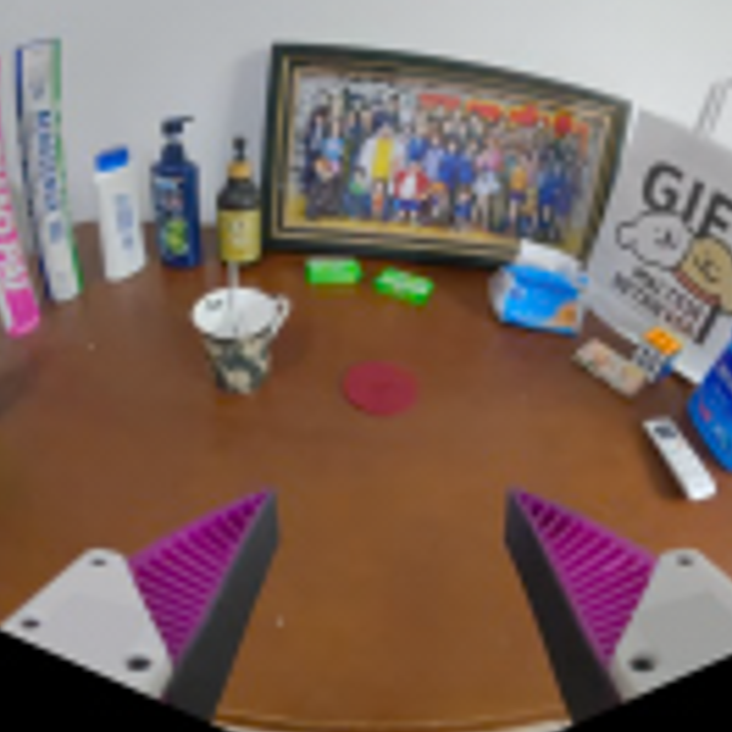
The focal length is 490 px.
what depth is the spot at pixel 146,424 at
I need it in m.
The depth is 0.507 metres.

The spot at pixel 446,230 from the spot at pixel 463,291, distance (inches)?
Roughly 4.6 inches in a straight line.

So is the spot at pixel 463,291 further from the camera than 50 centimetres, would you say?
yes

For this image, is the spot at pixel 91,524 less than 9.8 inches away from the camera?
no

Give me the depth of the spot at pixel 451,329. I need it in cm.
It's 69.6 centimetres away.

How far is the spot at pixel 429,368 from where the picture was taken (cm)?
That's 62.7 centimetres.

